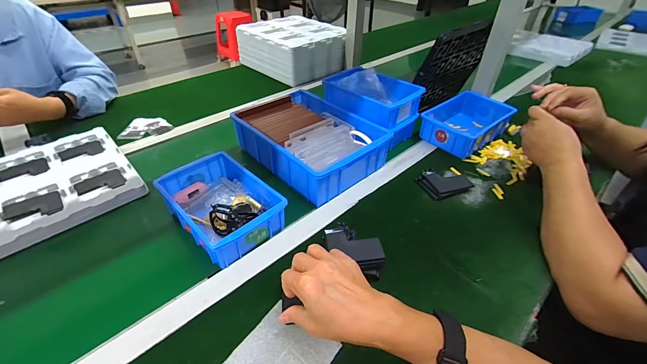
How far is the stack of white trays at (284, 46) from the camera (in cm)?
110.6
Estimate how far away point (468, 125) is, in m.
0.735
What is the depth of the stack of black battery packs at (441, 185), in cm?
62.3
